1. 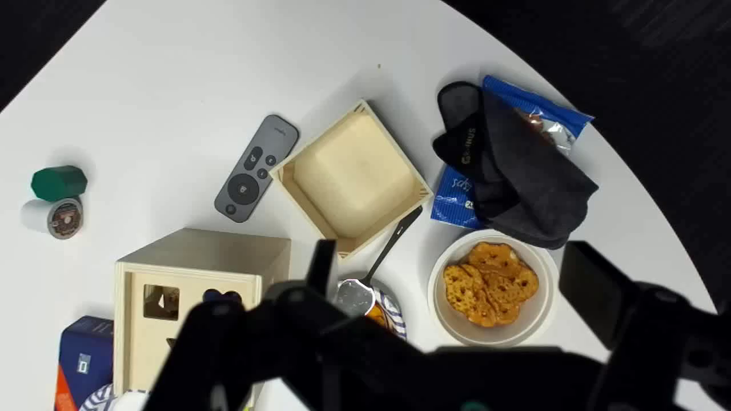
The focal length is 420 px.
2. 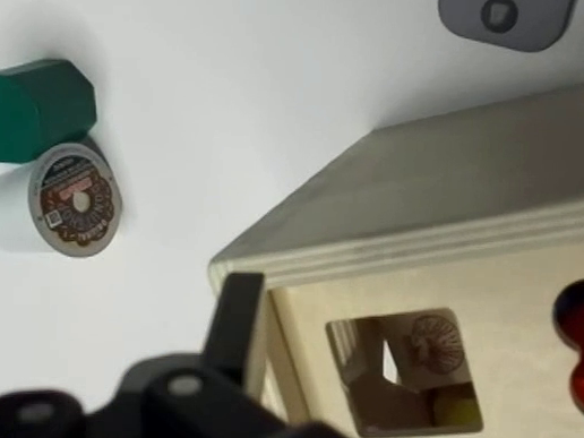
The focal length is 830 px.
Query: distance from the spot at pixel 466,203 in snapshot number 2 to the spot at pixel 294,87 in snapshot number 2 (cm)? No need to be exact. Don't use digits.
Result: sixteen centimetres
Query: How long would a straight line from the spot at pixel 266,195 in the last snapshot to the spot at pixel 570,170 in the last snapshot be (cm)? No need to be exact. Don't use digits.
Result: eighteen centimetres
